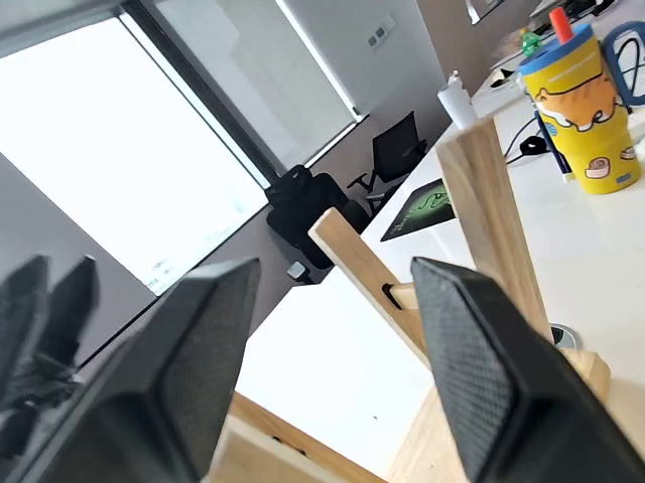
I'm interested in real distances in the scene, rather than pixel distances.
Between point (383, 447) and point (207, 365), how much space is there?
33.2 centimetres

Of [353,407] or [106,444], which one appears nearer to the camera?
[106,444]

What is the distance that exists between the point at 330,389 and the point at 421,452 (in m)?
0.205

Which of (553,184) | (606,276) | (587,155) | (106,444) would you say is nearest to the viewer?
(106,444)

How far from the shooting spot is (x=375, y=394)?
1.313ft

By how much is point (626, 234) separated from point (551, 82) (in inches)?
7.91

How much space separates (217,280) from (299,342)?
1.982ft

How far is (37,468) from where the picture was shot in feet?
0.138

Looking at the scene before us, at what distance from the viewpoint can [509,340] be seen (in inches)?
2.34

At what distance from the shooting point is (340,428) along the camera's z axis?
0.394 m

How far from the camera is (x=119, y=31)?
1670 mm

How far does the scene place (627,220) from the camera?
0.362m

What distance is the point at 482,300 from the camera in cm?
6.7

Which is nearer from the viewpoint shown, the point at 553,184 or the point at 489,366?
the point at 489,366

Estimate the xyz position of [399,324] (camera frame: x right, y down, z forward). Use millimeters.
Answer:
(48, 46, 204)

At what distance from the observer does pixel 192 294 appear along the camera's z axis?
2.77 inches

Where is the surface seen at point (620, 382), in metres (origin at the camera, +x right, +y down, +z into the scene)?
(0.235, 0.102, 0.243)

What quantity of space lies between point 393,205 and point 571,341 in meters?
0.727

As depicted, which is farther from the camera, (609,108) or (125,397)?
(609,108)

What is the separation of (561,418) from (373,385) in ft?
1.296

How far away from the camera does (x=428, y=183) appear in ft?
3.043

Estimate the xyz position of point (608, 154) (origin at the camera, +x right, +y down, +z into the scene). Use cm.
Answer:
(35.8, -13.0, 38.8)

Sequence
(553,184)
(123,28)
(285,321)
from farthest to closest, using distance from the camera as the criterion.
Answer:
(123,28) → (285,321) → (553,184)
